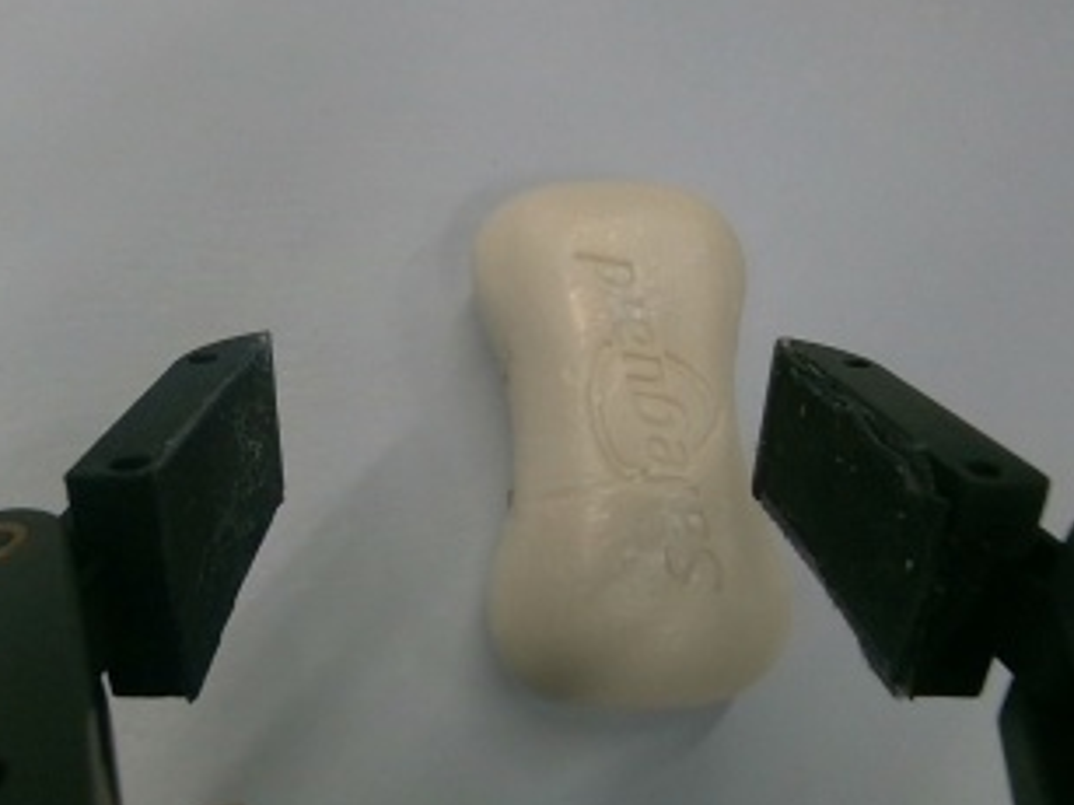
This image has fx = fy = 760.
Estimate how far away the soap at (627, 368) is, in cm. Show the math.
Actual size ≈ 9.0 cm
Endpoints: (620, 184), (642, 705)
Size in the image = √((642 - 620)² + (705 - 184)²) = 521 px
Depth = focal length × actual size / size in the image = 760 × 9.0 / 521 = 13.1 cm
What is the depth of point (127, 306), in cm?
15.5
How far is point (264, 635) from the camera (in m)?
0.142
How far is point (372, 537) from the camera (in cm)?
14.8
